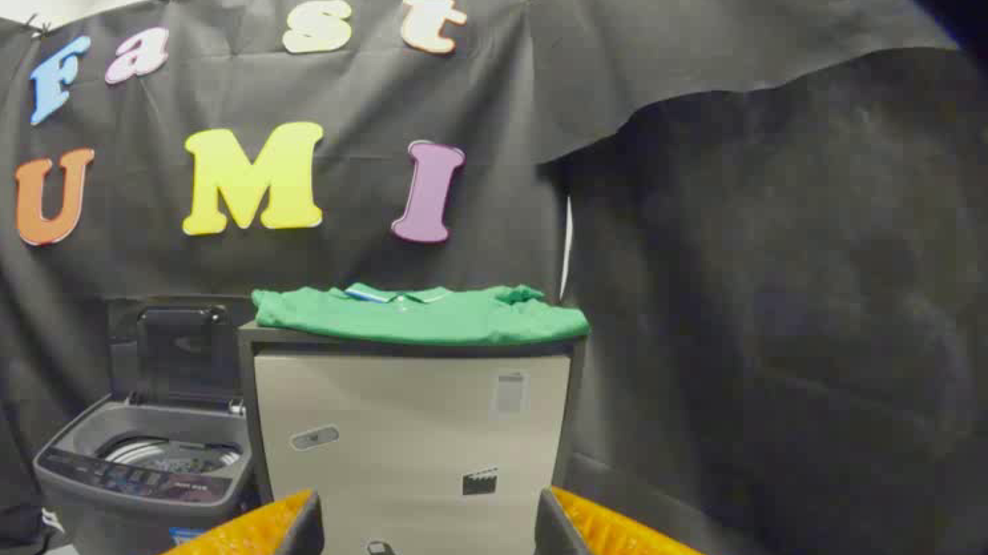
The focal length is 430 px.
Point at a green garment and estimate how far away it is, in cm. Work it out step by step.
Position in the image: (497, 316)
Edges: (257, 312), (584, 317)
Size in the image = sqrt((584 - 257)^2 + (317 - 312)^2) = 327 px
Physical size: about 35.8 cm
Distance = focal length * physical size / size in the image = 430 * 35.8 / 327 = 47.1 cm
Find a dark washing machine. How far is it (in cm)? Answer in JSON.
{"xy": [142, 469], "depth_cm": 48.8}
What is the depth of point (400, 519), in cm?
48.2
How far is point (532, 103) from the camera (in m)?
0.988
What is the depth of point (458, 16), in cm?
93.9
